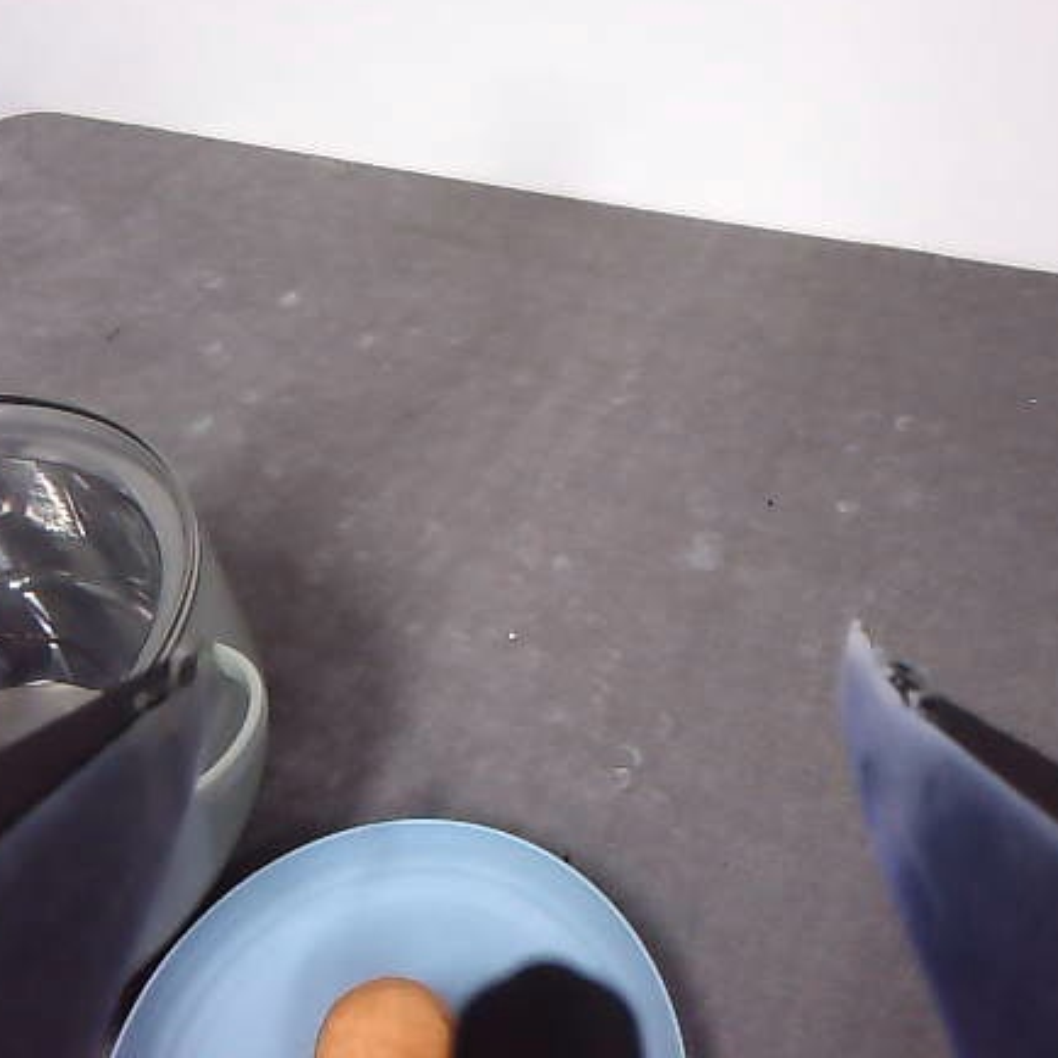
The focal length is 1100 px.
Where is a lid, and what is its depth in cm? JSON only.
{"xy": [47, 522], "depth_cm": 47.9}
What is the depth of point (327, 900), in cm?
43.4
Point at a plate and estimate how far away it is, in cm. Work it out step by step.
Pixel: (447, 905)
Edges: (184, 938), (637, 938)
Apparent size = 637 - 184 = 453 px
Actual size ≈ 16.8 cm
Distance = focal length × actual size / apparent size = 1100 × 16.8 / 453 = 40.8 cm
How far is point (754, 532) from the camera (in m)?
0.581
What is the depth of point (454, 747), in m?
0.494
